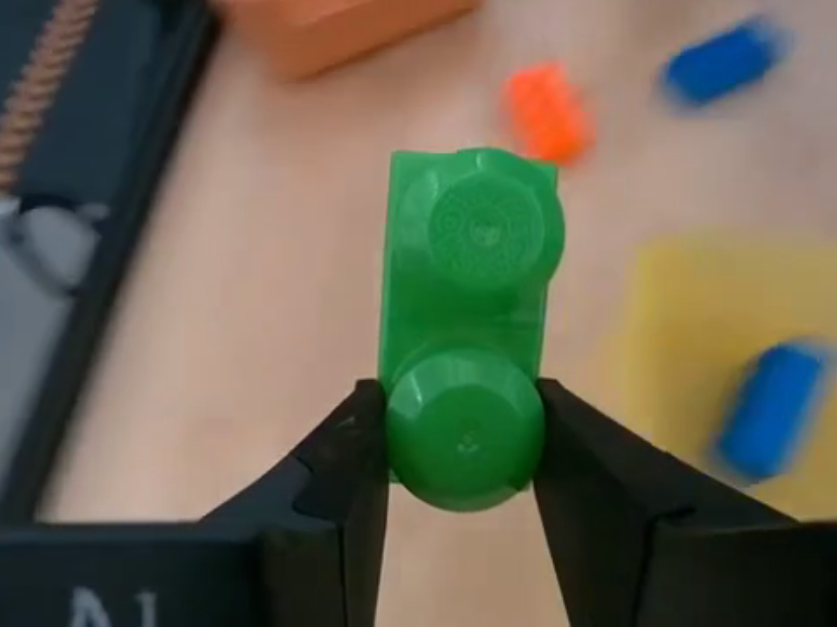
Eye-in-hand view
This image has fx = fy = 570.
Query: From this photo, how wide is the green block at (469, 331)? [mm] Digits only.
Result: 27
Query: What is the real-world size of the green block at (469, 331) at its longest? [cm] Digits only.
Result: 5.5
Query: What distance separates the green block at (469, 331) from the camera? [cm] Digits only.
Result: 9.3
